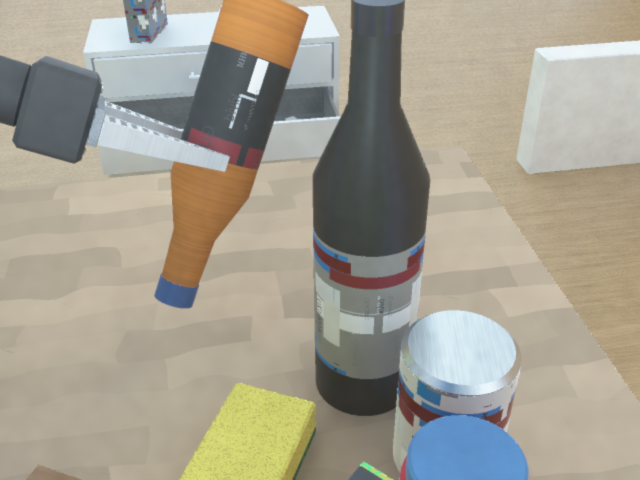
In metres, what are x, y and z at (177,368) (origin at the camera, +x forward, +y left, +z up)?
(0.588, 0.115, -0.104)

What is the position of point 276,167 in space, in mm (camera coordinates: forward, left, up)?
(850, 51, 85)

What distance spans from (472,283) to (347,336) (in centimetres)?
21.2

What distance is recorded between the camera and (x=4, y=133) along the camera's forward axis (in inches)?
115.52

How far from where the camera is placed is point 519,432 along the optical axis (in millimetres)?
533

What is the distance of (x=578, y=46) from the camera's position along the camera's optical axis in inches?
97.66

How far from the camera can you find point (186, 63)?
193.8 centimetres

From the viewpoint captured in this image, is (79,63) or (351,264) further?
(79,63)

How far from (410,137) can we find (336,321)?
0.139m

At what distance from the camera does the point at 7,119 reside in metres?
0.471

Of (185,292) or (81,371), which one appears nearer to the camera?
(185,292)

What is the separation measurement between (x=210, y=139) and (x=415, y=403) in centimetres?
22.3

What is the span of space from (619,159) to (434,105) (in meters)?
0.806

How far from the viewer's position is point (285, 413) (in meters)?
0.508

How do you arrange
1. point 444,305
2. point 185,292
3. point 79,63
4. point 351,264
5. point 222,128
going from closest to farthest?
point 351,264, point 222,128, point 185,292, point 444,305, point 79,63

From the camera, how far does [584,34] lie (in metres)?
3.796

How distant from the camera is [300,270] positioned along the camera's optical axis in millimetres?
691
